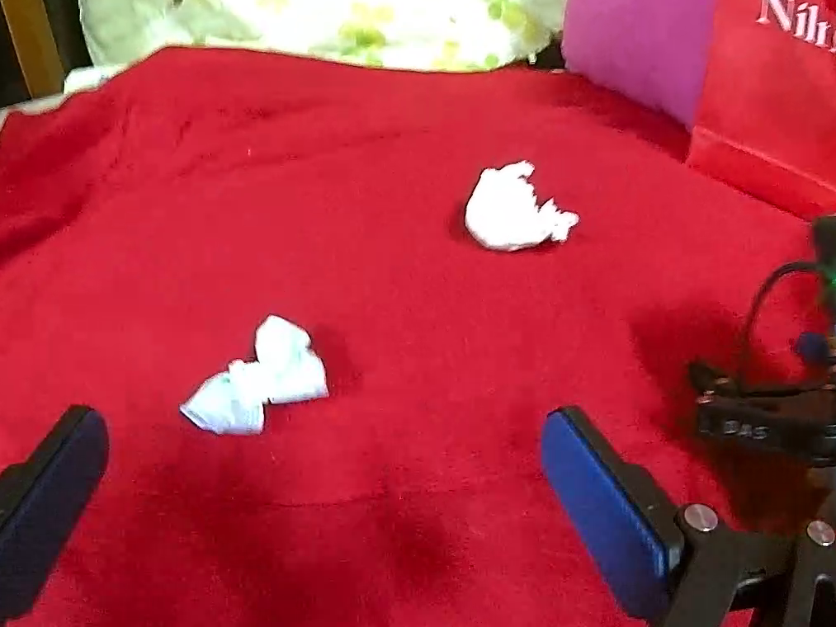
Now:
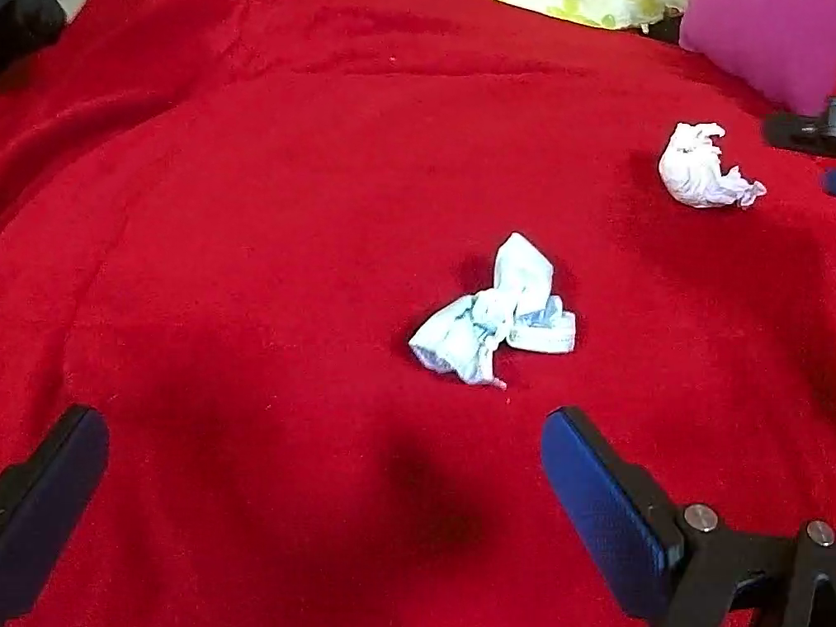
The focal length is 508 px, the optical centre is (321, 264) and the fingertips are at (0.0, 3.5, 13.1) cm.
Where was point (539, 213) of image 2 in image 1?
[344, 280]
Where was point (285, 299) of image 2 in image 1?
[144, 380]
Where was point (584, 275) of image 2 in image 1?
[368, 335]
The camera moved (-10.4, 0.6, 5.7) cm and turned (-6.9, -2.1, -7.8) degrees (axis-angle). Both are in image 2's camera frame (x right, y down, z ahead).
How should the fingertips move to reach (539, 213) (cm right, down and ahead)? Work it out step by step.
Same point in image 1: (344, 280)
Lens distortion: too large to triangulate
Depth: about 28.5 cm
Right of the camera: about 13.1 cm
Down from the camera: about -3.1 cm
Offset = (right, down, depth) - fingertips = (13.1, -3.1, 28.5) - (0.0, 3.5, 13.1) = (13.1, -6.6, 15.4) cm
Between the fingers? no
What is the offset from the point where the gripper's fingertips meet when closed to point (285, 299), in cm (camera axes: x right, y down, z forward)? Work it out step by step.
Same point in image 1: (144, 380)
Lens distortion: too large to triangulate
Depth: about 24.9 cm
Right of the camera = (x - centre x) * depth / focal length = (285 - 321) * 24.9 / 508 = -1.8 cm
Down from the camera = (y - centre y) * depth / focal length = (299 - 264) * 24.9 / 508 = 1.7 cm
Offset = (right, down, depth) - fingertips = (-1.8, 1.7, 24.9) - (0.0, 3.5, 13.1) = (-1.8, -1.8, 11.8) cm
Between the fingers? no
